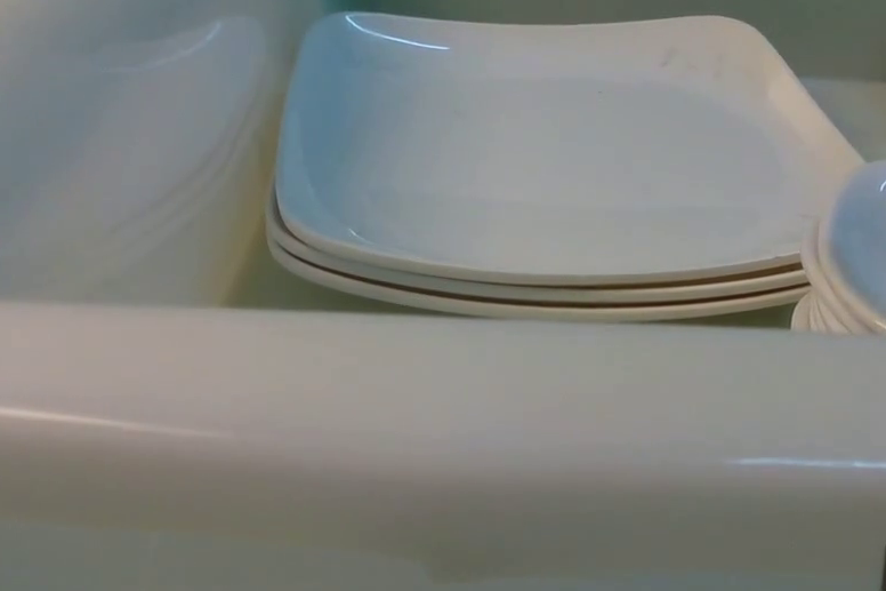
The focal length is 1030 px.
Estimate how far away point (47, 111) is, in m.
0.261
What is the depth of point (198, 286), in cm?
35.8
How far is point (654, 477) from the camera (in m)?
0.121
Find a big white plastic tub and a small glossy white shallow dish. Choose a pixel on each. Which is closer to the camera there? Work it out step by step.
Big white plastic tub: at (341, 516), depth ≈ 12.6 cm
Small glossy white shallow dish: at (524, 156), depth ≈ 44.9 cm
Depths: 12.6 < 44.9
Closer: big white plastic tub
